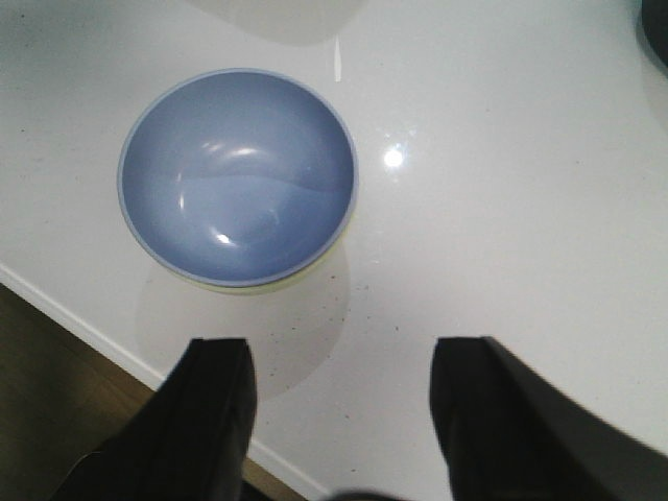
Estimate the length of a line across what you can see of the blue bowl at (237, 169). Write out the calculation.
Physical span ≈ 13.3 cm
Edges: (118, 177), (356, 177)
Apparent span = 356 - 118 = 238 px
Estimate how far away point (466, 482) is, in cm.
9.0
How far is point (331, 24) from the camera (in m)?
0.432
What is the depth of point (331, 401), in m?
0.310
